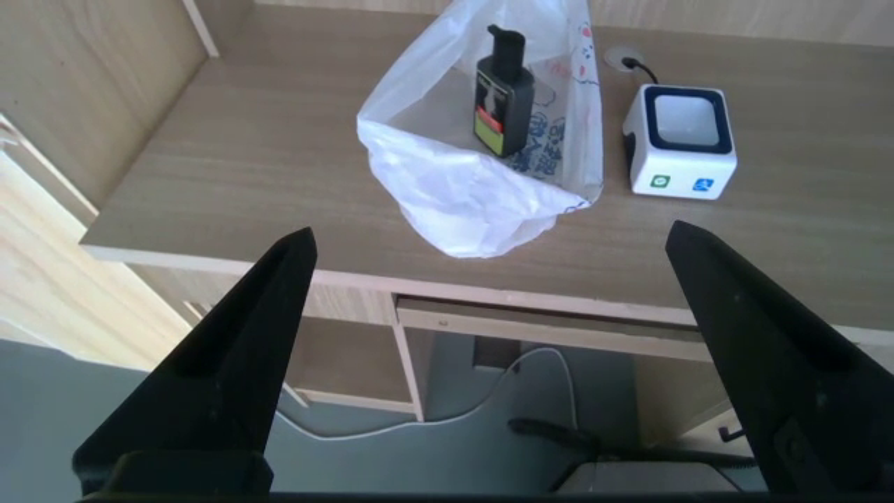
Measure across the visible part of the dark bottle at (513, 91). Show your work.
Physical span ≈ 5.9 cm
Edge pixels: (477, 89), (533, 93)
Span in the image = √((533 - 477)² + (93 - 89)²) = 56 px
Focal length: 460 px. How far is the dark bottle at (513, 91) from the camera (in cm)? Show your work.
Depth = focal length × physical span / span in the image = 460 × 5.9 / 56 = 48.5 cm
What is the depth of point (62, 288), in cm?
67.3
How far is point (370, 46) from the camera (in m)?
0.636
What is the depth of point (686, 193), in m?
0.479
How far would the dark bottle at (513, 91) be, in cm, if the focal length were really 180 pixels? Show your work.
Depth = focal length × physical span / span in the image = 180 × 5.9 / 56 = 19.0 cm
